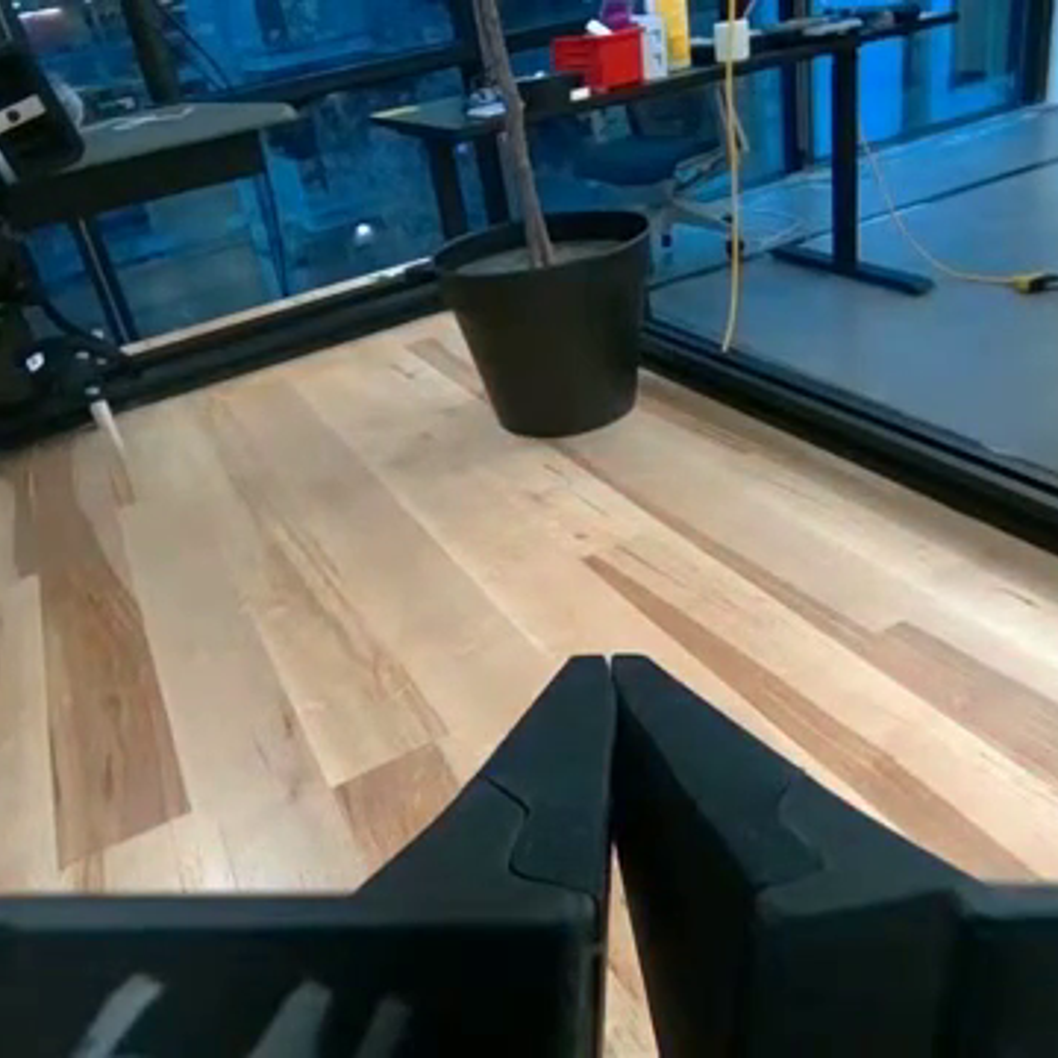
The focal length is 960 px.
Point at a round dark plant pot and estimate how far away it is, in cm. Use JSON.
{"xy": [551, 321], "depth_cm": 50.0}
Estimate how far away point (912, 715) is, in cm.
31.0
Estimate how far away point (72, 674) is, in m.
0.415
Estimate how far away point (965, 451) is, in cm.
41.4
